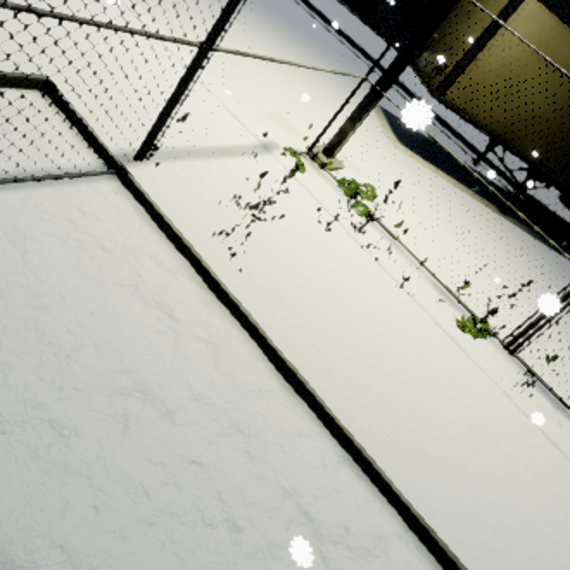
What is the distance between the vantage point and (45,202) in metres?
4.15

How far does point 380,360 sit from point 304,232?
161cm

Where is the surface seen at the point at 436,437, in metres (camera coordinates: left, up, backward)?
(-1.26, -1.22, -4.84)

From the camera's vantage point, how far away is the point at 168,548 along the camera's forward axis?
121 inches

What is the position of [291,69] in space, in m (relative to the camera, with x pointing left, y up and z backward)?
(-0.14, 4.66, -11.30)

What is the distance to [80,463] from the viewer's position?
121 inches

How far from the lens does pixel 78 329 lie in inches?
142

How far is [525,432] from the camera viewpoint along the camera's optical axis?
19.2ft

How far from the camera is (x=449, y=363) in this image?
5889 mm

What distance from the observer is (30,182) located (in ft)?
13.8

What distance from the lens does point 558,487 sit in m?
5.49

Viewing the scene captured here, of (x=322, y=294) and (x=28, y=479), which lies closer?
(x=28, y=479)

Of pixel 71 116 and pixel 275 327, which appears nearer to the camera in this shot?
pixel 275 327

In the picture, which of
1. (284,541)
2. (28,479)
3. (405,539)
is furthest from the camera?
(405,539)

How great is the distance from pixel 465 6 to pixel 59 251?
11154 millimetres

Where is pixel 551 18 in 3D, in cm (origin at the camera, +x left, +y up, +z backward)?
(-528, 527, -1009)

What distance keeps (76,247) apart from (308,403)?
2.07m

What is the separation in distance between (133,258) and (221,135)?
2615 mm

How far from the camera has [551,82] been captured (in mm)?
10961

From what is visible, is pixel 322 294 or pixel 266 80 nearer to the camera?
pixel 322 294

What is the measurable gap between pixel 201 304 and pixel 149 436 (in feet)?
4.08

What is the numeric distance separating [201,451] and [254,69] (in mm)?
8004

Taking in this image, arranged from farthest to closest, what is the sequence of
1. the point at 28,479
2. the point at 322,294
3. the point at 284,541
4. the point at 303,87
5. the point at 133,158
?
the point at 303,87 > the point at 322,294 > the point at 133,158 > the point at 284,541 > the point at 28,479
